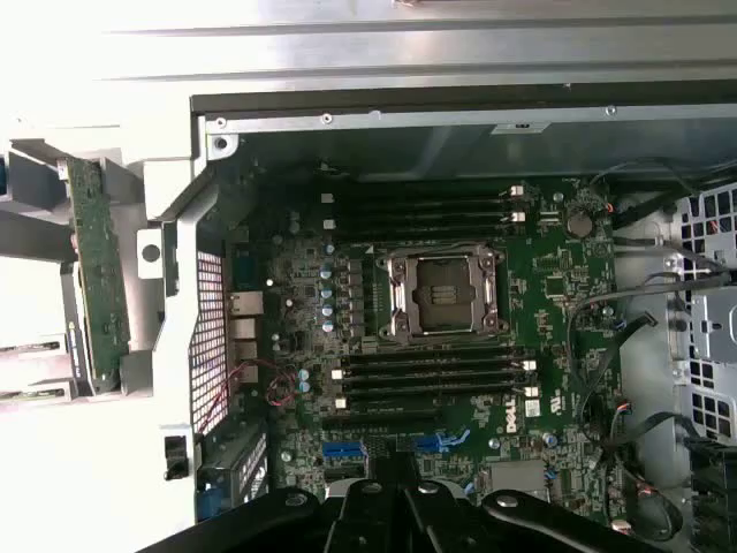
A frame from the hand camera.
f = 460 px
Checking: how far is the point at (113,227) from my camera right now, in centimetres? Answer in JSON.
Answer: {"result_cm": 34.9}
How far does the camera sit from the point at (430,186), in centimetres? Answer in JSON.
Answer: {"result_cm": 36.2}
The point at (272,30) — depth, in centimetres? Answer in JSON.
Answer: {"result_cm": 38.6}
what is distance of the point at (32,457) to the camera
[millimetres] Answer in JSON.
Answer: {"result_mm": 368}
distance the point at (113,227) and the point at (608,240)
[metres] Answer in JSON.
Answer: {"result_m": 0.394}
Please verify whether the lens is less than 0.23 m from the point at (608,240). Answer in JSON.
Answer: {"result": false}
